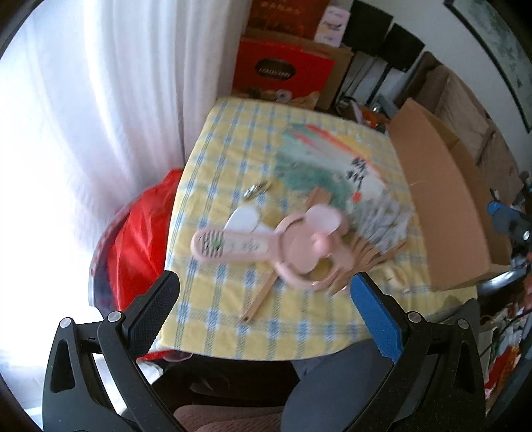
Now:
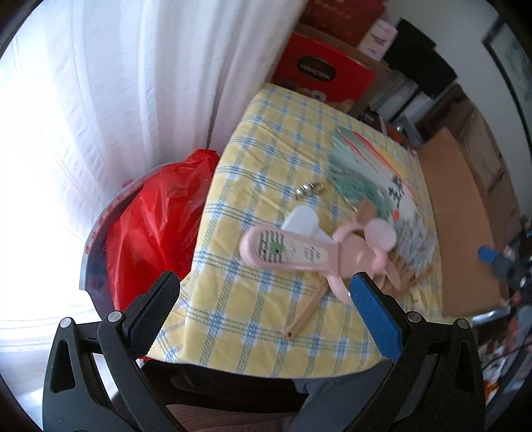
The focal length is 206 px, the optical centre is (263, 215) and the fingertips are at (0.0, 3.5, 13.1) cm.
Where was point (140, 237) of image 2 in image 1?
[133, 254]
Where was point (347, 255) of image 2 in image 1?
[289, 243]
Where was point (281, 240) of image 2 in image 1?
[221, 238]
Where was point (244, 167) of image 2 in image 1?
[197, 181]
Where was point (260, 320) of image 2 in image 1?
[219, 308]
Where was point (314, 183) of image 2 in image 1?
[262, 182]
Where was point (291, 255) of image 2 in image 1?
[230, 249]
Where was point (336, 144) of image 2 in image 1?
[286, 142]
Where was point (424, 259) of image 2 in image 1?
[395, 234]
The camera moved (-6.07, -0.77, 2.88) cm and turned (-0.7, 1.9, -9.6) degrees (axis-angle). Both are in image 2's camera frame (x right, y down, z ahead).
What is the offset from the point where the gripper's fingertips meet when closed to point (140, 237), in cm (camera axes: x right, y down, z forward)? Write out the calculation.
Match in image 1: (133, 254)
Lens distortion: too large to triangulate
Depth by eye ≈ 26.8 cm
Right of the camera ≈ -18.4 cm
Down from the camera ≈ 3.2 cm
Offset = (right, down, depth) - fingertips = (-18.4, 3.2, 26.8) - (0.0, 3.5, 13.1) = (-18.4, -0.3, 13.7) cm
Between the fingers? no
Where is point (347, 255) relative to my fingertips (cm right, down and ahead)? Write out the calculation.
Match in image 1: (289, 243)
Lens distortion: too large to triangulate
Depth by eye ≈ 17.3 cm
Right of the camera ≈ 7.5 cm
Down from the camera ≈ 3.6 cm
Offset = (right, down, depth) - fingertips = (7.5, 3.6, 17.3) - (0.0, 3.5, 13.1) = (7.5, 0.1, 4.2) cm
Between the fingers? no
